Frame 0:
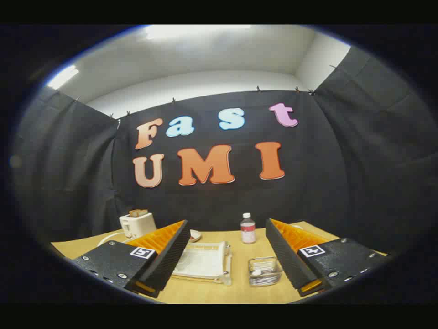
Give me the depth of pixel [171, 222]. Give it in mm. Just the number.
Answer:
881
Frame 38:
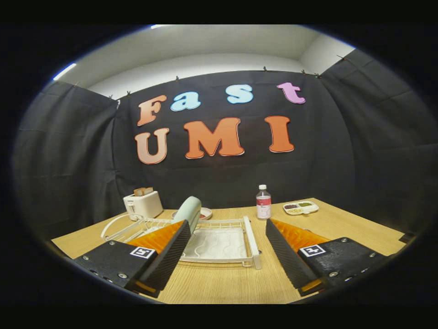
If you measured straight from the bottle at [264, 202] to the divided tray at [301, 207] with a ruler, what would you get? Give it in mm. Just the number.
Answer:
216
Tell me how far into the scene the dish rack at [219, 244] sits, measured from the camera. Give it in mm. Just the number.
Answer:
402
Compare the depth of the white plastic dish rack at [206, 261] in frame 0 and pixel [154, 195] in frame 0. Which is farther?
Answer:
pixel [154, 195] in frame 0
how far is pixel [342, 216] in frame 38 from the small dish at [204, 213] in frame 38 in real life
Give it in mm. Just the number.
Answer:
646
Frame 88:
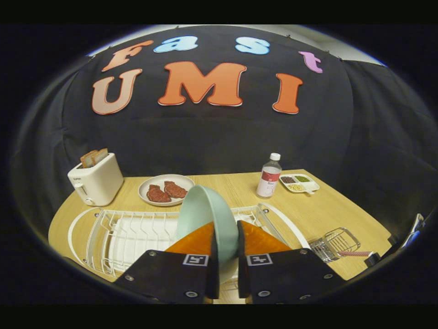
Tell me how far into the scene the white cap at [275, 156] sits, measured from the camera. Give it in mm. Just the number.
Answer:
422
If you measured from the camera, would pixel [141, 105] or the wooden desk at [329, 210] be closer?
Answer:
wooden desk at [329, 210]
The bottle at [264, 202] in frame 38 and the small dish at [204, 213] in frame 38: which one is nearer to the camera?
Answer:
bottle
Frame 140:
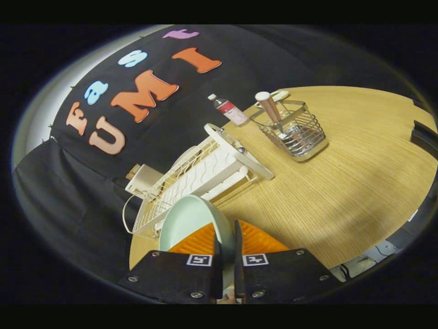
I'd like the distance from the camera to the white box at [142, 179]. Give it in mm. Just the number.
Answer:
652
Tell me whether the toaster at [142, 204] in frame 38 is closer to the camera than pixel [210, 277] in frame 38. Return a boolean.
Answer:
false
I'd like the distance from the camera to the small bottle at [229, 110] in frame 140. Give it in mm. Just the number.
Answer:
509
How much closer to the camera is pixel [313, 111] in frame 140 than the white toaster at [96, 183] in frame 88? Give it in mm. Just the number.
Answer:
70
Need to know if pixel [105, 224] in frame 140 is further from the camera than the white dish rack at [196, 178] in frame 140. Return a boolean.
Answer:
true
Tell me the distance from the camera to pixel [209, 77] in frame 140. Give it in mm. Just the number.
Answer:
646
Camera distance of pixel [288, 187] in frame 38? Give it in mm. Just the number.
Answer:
806
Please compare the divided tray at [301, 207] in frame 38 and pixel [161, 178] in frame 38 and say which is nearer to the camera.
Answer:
divided tray at [301, 207] in frame 38
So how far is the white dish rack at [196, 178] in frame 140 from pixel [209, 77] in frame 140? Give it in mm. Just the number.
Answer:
603
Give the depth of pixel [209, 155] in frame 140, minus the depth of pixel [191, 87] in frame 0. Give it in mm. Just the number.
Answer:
-846
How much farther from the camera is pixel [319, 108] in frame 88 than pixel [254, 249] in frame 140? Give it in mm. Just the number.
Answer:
540
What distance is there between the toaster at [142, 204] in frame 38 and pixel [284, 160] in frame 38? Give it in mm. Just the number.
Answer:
802
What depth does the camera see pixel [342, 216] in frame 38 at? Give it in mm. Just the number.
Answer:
412
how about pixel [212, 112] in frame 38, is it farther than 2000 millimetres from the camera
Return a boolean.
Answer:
false
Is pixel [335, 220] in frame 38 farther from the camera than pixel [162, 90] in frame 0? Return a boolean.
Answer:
false
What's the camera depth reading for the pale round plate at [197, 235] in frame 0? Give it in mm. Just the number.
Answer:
701
